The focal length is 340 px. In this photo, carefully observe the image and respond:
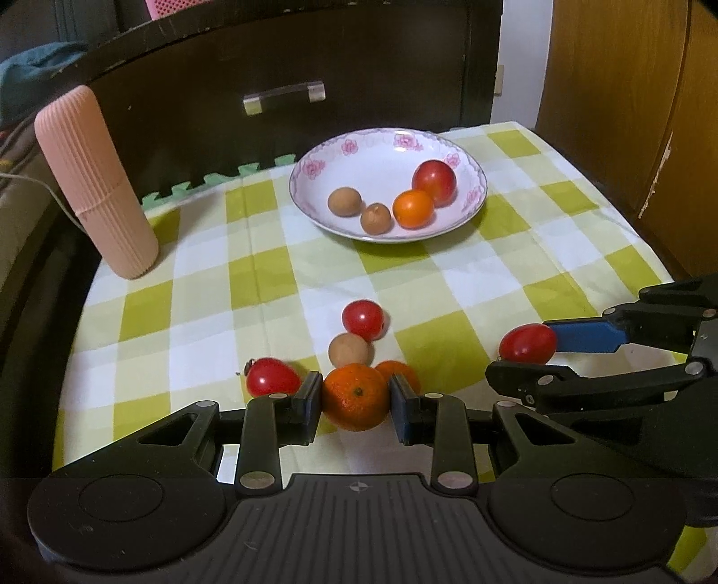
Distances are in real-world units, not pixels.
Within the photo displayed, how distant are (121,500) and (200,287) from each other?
24.5 cm

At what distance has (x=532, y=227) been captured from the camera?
288mm

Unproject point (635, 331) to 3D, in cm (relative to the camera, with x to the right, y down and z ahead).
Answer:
(13.5, 1.3, 12.2)

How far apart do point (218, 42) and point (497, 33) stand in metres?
0.331

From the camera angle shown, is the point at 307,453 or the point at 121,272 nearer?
the point at 307,453

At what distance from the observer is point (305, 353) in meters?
0.228

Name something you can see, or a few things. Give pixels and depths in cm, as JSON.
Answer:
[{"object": "table", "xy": [628, 233], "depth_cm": 27.6}]

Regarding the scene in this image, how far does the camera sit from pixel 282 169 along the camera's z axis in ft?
1.190

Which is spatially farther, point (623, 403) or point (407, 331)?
point (407, 331)

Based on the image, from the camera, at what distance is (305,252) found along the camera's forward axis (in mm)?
284

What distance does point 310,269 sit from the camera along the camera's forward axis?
0.896 feet

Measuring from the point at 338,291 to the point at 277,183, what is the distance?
0.167 meters

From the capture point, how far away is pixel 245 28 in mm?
247

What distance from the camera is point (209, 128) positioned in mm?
327

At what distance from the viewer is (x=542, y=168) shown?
34.2 cm

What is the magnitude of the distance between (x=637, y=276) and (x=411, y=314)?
0.238 meters

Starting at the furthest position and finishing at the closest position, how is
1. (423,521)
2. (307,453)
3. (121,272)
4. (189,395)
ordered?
1. (121,272)
2. (189,395)
3. (307,453)
4. (423,521)

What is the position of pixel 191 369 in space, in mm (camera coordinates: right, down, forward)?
(-122, 48, 221)
